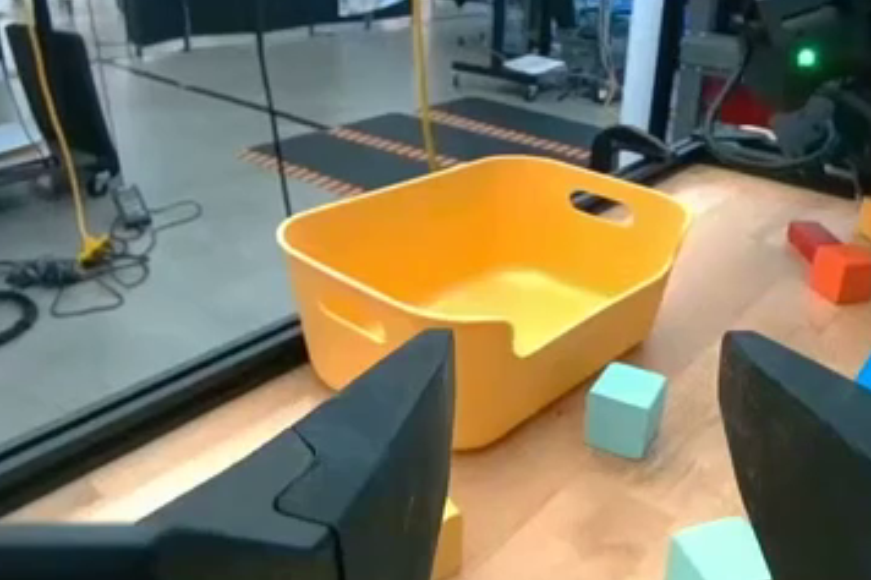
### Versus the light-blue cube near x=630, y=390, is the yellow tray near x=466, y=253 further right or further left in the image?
left

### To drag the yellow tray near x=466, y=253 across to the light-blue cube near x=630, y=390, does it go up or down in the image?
down

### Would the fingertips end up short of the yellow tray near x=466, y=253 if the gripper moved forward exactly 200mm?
Yes

